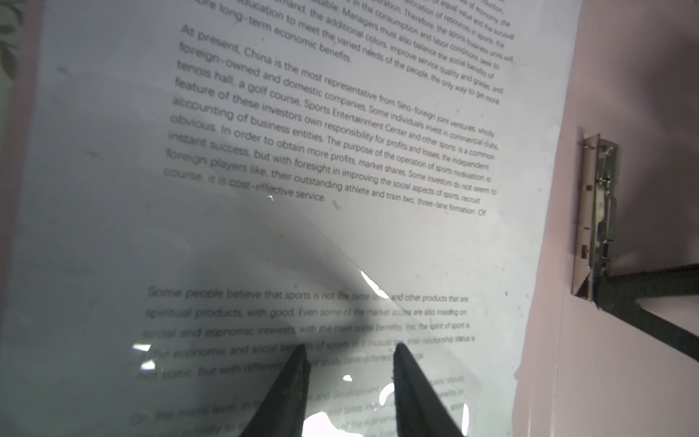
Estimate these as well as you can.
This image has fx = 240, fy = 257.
viewer distance to point (222, 336) (centimeters): 8.9
point (298, 319) depth estimate (centimeters): 9.9
point (209, 90) depth from viewpoint (centimeters): 8.7
point (324, 91) depth value (centimeters): 10.2
nearer item, point (311, 34) vs point (496, 124): point (311, 34)
point (123, 296) distance from lens (centimeters): 7.9
dist point (496, 124) to point (209, 90) (centimeters): 13.9
